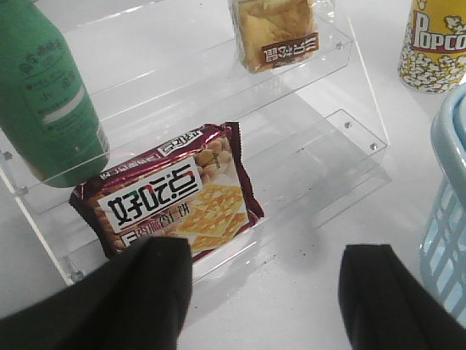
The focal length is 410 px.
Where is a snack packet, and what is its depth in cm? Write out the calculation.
Pixel: (187, 187)
Endpoints: (99, 239), (244, 171)
Apparent size = sqrt((244 - 99)^2 + (239 - 171)^2) = 160 px
True size ≈ 13.3 cm
Depth = focal length * true size / apparent size = 410 * 13.3 / 160 = 34.1 cm
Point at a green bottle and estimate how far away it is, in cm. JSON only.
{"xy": [49, 121], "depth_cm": 29.3}
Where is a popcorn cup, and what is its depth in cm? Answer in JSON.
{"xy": [451, 19], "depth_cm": 48.9}
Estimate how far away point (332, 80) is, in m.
0.600
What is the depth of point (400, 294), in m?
0.091
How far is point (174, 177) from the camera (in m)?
0.338
